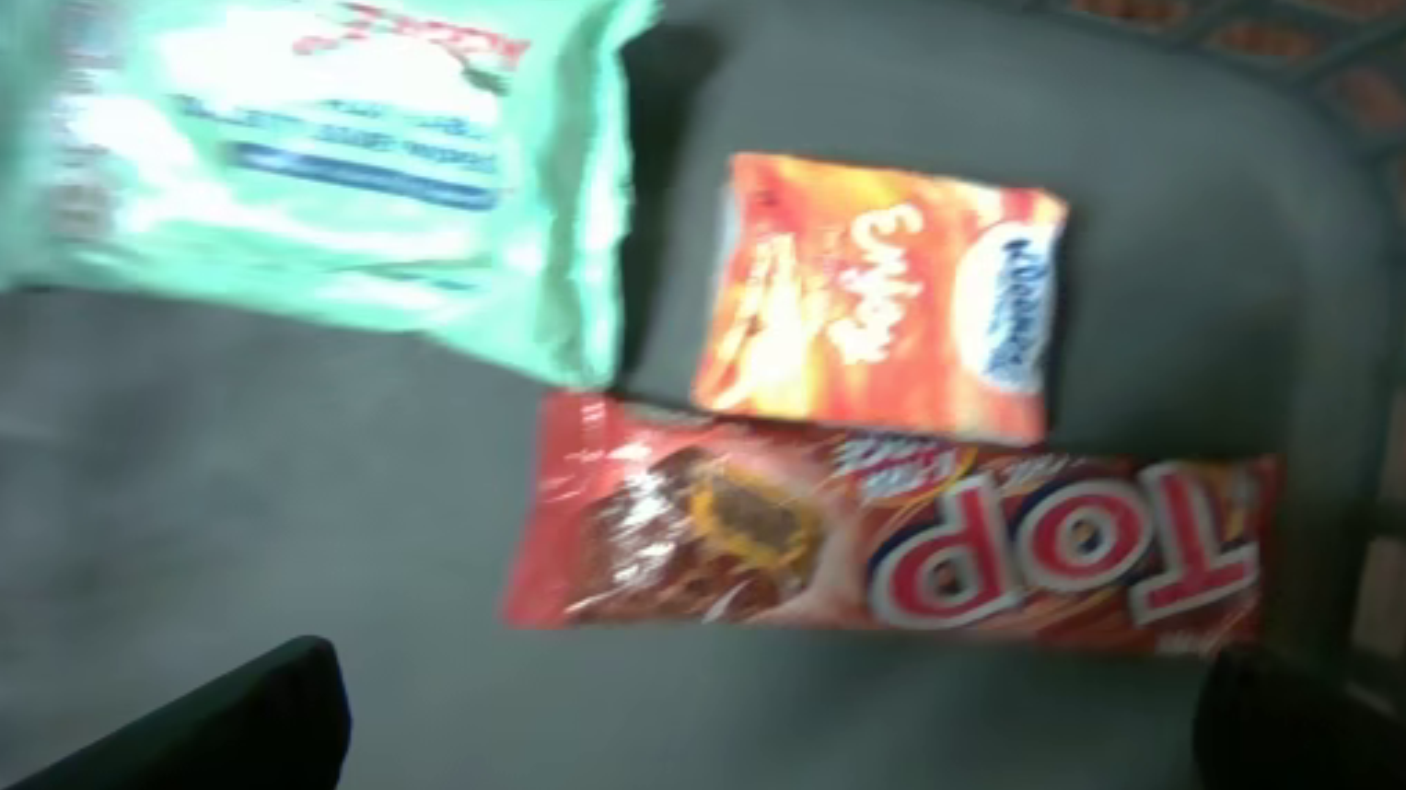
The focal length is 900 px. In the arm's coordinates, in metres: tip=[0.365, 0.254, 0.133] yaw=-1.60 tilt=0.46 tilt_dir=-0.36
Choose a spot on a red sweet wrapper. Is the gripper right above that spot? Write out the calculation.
Red sweet wrapper: at (711, 517)
Spot straight below the gripper: (686, 525)
Offset right in the image ≈ 0.005 m
Offset up in the image ≈ 0.002 m
Image right, in the arm's axes = (cos(yaw), sin(yaw)) = (cos(-1.60), sin(-1.60)) = (-0.029, -1.000)
Image up, in the arm's axes = (-sin(yaw), cos(yaw)) = (1.000, -0.029)
Move = offset right × image right + offset up × image up = 0.005 × (-0.029, -1.000) + 0.002 × (1.000, -0.029) = (0.002, -0.005) m
Target = tip + move = (0.365, 0.254) + (0.002, -0.005) = (0.367, 0.249) m
Length of the move = √(0.002² + (-0.005)²) = 0.005 m
Lined up (within 0.02 m)? 0.005 < 0.02, so yes
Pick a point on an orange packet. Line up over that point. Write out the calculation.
Orange packet: at (888, 280)
Spot straight below the gripper: (686, 525)
Offset right in the image ≈ 0.039 m
Offset up in the image ≈ 0.051 m
Image right, in the arm's axes = (cos(yaw), sin(yaw)) = (cos(-1.60), sin(-1.60)) = (-0.029, -1.000)
Image up, in the arm's axes = (-sin(yaw), cos(yaw)) = (1.000, -0.029)
Move = offset right × image right + offset up × image up = 0.039 × (-0.029, -1.000) + 0.051 × (1.000, -0.029) = (0.050, -0.040) m
Target = tip + move = (0.365, 0.254) + (0.050, -0.040) = (0.415, 0.214) m
Length of the move = √(0.050² + (-0.040)²) = 0.064 m
Lined up before moving (within 0.02 m)? 0.064 ≥ 0.02, so no
